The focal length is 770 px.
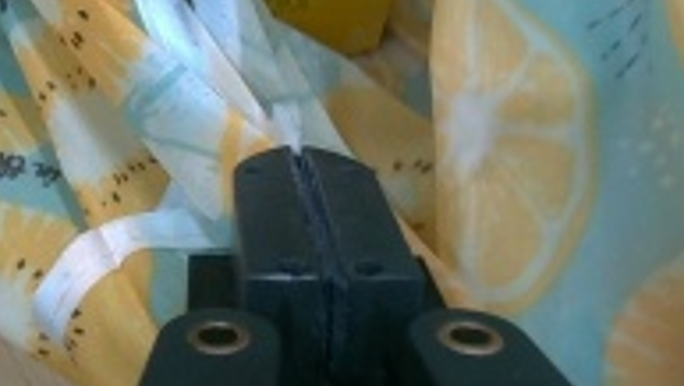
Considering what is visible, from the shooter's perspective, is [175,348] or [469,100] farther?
[469,100]

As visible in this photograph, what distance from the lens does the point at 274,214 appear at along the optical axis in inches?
3.54

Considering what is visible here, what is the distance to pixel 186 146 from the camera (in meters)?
0.096

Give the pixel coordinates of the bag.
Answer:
[618,178]

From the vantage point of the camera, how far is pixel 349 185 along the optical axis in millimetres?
99

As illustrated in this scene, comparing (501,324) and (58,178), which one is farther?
(58,178)

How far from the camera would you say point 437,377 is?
6.7cm

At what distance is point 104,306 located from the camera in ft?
0.312

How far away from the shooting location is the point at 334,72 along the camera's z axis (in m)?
0.139

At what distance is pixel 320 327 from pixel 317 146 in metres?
0.038

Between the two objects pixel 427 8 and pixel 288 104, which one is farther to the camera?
pixel 427 8

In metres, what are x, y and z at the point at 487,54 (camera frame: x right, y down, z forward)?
(0.021, -0.021, 0.120)

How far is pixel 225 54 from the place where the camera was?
0.319 feet

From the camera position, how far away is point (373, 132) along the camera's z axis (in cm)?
14.5

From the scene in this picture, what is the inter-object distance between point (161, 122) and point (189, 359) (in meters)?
0.037

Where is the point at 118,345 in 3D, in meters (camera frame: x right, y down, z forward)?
(-0.028, 0.019, 0.094)
